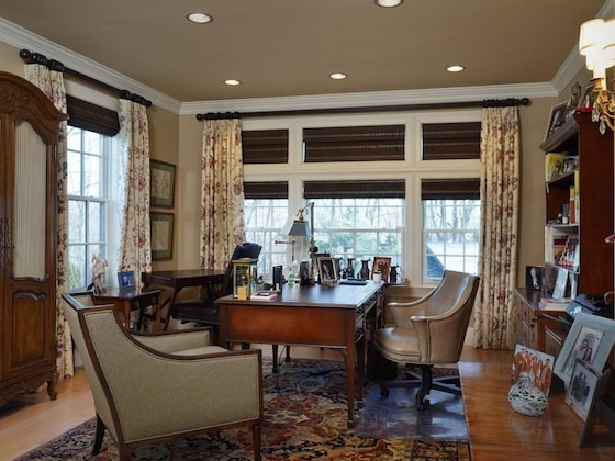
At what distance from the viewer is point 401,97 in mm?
5617

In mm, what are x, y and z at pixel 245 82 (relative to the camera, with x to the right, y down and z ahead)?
(-631, -1507, 5353)

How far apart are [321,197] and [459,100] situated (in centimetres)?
184

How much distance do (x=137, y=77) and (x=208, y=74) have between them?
736 millimetres

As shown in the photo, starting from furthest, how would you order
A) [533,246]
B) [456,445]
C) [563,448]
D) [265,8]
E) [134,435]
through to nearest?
[533,246], [265,8], [456,445], [134,435], [563,448]

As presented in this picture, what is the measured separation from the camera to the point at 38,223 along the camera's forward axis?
3.81 m

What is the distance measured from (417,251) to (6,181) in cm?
395

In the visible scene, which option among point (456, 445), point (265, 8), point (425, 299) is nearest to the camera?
point (456, 445)

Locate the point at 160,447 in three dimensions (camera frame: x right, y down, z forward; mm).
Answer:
(-841, 1245, 3026)

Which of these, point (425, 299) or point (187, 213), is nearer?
point (425, 299)

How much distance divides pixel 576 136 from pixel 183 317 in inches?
140

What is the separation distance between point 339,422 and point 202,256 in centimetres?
320

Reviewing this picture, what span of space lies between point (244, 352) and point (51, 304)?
190 cm

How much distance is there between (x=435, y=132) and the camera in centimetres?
562

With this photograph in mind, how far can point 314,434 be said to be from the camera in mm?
3199

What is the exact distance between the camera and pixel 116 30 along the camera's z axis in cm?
400

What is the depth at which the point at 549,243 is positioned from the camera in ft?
13.7

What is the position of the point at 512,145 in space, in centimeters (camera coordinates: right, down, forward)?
(211, -87, 531)

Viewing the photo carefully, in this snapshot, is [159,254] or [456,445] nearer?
[456,445]

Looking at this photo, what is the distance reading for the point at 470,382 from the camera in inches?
73.0

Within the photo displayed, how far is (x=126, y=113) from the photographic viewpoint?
5227 millimetres

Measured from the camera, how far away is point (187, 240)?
20.7 feet

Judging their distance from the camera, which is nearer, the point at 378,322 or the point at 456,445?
the point at 456,445
